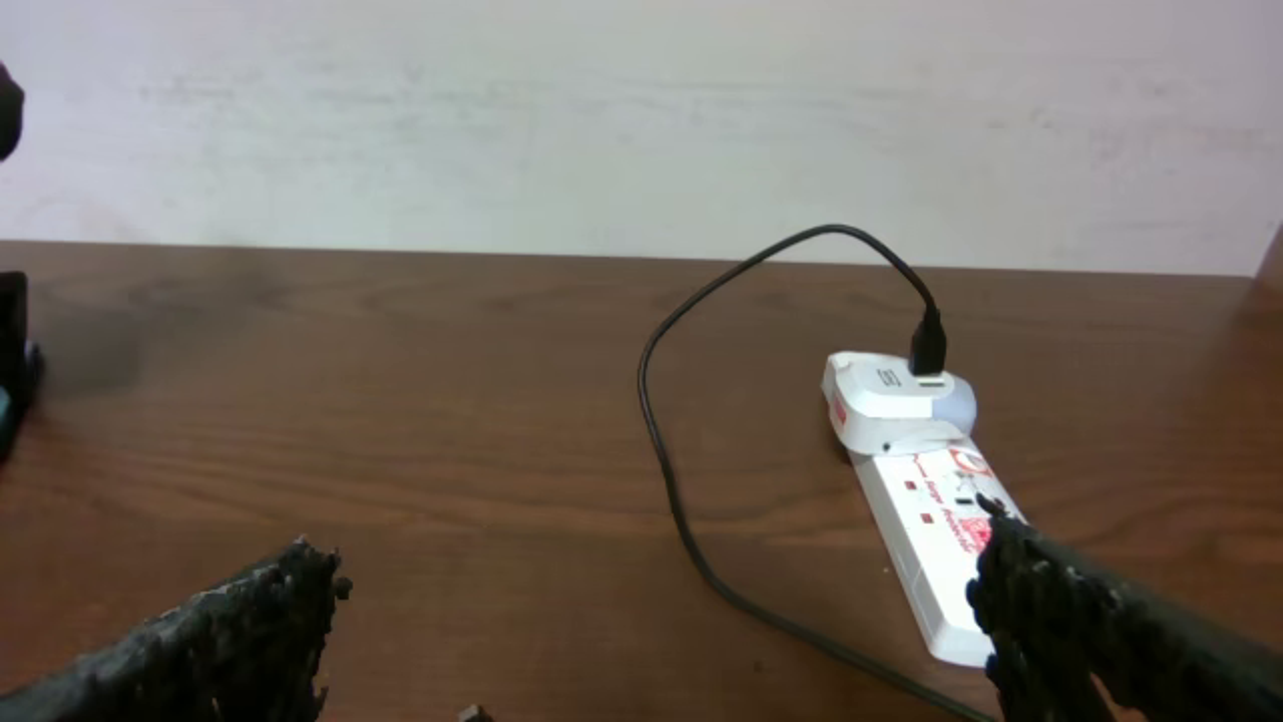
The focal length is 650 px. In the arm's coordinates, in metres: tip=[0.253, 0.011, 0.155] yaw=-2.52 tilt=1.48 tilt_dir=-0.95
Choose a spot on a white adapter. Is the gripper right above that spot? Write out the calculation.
White adapter: pixel (903, 418)
Spot straight below the gripper: below the picture
Offset right in the picture ~ 0.135 m
Offset up in the picture ~ 0.207 m
Picture right, in the arm's axes = (cos(yaw), sin(yaw)) = (cos(-2.52), sin(-2.52)) = (-0.813, -0.582)
Picture up, in the arm's axes = (-sin(yaw), cos(yaw)) = (0.582, -0.813)
Move = offset right * picture right + offset up * picture up = 0.135 * (-0.813, -0.582) + 0.207 * (0.582, -0.813) = (0.011, -0.247) m
Goal = tip + move = (0.253, 0.011) + (0.011, -0.247) = (0.264, -0.236) m
Distance to move = sqrt(0.011**2 + (-0.247)**2) = 0.247 m
Lined up (within 0.02 m)? 0.247 >= 0.02, so no
